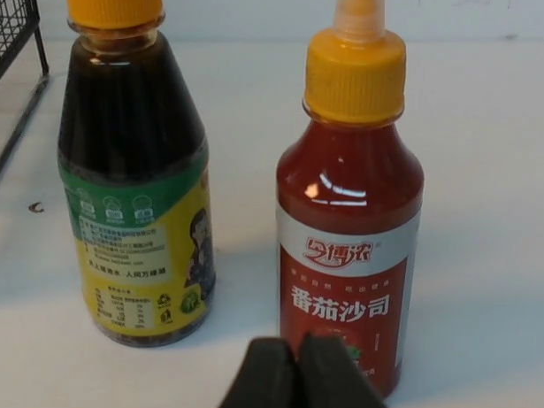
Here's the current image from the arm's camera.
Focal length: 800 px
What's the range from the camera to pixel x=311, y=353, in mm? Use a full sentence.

Relative to the camera, pixel x=311, y=353 sits at a depth of 108 millimetres.

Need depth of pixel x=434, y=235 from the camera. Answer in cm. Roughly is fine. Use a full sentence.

Pixel x=434, y=235 is at a depth of 41 centimetres.

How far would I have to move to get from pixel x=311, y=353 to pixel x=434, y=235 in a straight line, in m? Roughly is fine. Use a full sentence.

distance from pixel x=311, y=353 to pixel x=434, y=235 is roughly 0.31 metres

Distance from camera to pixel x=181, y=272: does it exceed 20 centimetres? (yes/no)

Yes.

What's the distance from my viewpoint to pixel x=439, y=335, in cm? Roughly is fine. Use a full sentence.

Pixel x=439, y=335 has a depth from the camera of 35 centimetres.

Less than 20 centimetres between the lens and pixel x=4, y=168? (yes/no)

No.

